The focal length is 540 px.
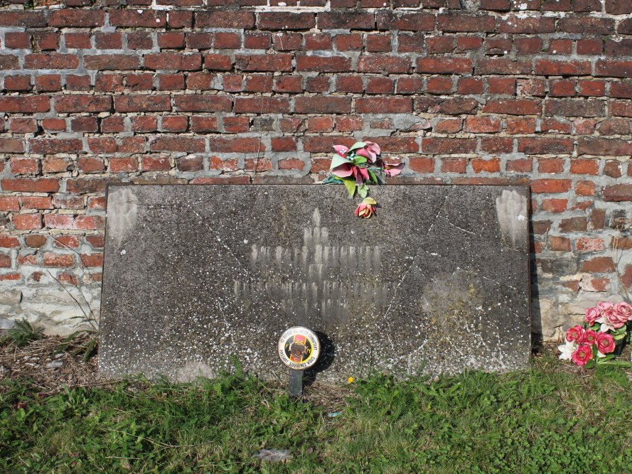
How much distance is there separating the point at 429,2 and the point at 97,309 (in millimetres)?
2484

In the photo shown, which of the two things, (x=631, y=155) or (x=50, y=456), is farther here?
(x=631, y=155)

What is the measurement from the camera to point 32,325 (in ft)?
10.2

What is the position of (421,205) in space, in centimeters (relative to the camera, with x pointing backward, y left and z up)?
(-277, -54, 16)

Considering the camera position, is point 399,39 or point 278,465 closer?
point 278,465

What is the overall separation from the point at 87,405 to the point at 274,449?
922mm

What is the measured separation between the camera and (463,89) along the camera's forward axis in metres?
2.89

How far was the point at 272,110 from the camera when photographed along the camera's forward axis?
9.58 ft

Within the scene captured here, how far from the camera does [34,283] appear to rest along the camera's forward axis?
3.10 metres

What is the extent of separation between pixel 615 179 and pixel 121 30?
2786 mm

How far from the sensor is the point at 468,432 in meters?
2.19

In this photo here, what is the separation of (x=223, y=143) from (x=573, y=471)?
2.22 metres

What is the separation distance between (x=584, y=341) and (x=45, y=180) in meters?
3.02

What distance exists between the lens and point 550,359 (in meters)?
2.77

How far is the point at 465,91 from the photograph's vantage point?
2.89 m

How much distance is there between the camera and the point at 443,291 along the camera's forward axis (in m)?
2.72

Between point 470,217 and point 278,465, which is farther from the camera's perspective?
point 470,217

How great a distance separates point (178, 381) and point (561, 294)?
83.1 inches

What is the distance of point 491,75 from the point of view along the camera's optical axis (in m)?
2.89

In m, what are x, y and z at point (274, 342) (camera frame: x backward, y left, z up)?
(-2.70, 0.21, -0.52)

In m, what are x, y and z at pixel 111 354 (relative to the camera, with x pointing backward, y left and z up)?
(-2.73, 1.02, -0.59)
